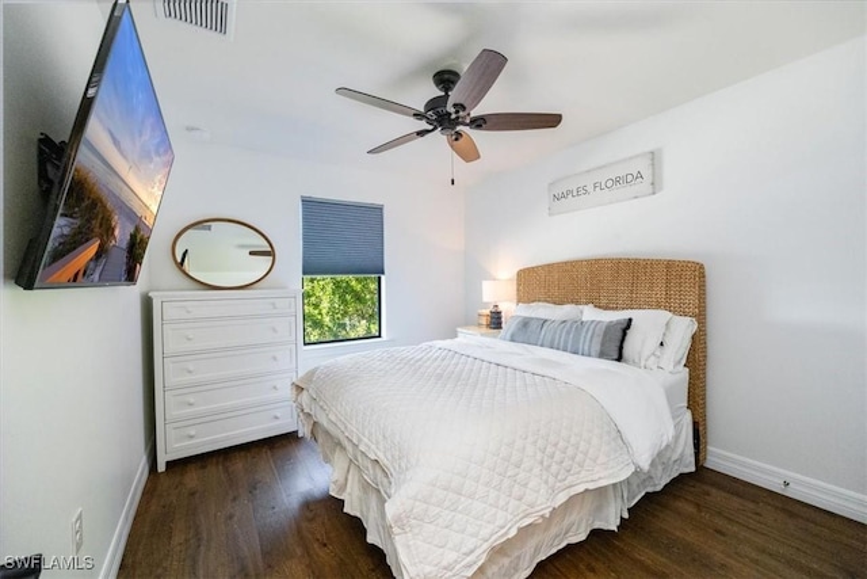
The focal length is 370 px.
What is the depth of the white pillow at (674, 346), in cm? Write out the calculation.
Endpoints: (685, 316), (666, 371)
True size ≈ 37.5 cm
Size in pixels = sqrt((685 - 666)^2 + (371 - 316)^2) = 58 px
Distance = focal length * true size / size in pixels = 370 * 37.5 / 58 = 239.2 cm
